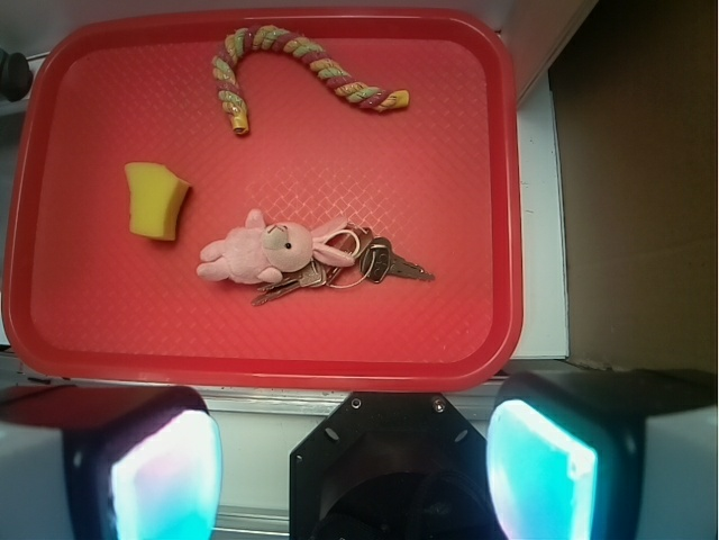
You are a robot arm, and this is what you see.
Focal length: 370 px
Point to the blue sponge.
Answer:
not in view
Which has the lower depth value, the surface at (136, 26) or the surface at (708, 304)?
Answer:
the surface at (708, 304)
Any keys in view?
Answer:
yes
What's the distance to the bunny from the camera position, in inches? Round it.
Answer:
about 11 inches
